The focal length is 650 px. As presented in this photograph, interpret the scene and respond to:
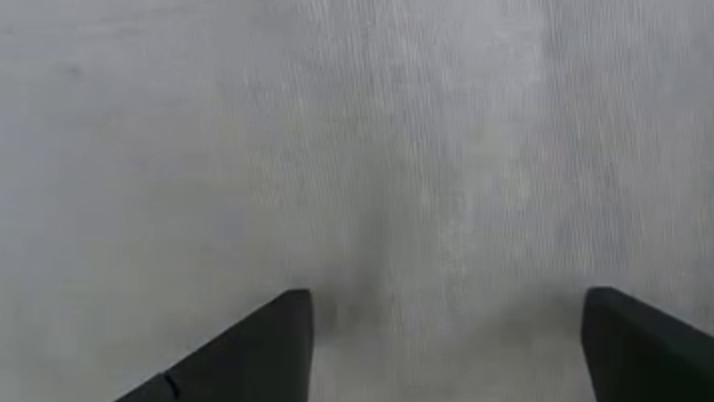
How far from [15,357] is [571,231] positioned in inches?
4.09

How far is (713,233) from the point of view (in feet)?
0.359

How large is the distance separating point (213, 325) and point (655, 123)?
0.087 meters

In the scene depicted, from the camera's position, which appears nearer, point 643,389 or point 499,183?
point 643,389

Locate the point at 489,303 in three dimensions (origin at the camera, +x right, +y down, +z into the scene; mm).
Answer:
(24, 18, 113)

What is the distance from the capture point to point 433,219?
0.112 meters

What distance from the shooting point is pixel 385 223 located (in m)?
0.113

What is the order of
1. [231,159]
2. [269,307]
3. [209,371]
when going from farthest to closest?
[231,159] > [269,307] > [209,371]

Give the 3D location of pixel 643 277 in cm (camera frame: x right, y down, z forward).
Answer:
(5.1, 1.3, 11.2)

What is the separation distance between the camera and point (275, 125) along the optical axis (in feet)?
0.382

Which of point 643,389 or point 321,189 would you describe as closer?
point 643,389

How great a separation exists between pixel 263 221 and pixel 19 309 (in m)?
0.048

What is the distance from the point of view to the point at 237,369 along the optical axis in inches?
2.97

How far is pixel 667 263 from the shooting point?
0.110 m

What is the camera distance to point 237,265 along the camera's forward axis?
4.67 inches

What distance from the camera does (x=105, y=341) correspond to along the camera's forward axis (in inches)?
4.79

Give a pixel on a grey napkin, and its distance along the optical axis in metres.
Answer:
[425, 95], 0.111 metres

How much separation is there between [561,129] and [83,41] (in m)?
0.086
